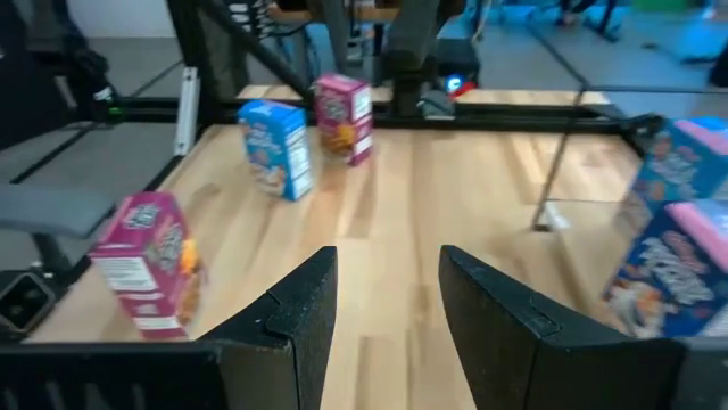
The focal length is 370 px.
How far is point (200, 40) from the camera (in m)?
0.612
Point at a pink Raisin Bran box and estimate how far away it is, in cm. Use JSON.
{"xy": [145, 257], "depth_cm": 28.0}
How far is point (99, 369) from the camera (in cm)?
3.5
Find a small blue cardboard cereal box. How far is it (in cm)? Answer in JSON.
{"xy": [271, 120], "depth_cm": 43.8}
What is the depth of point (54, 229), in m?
0.408
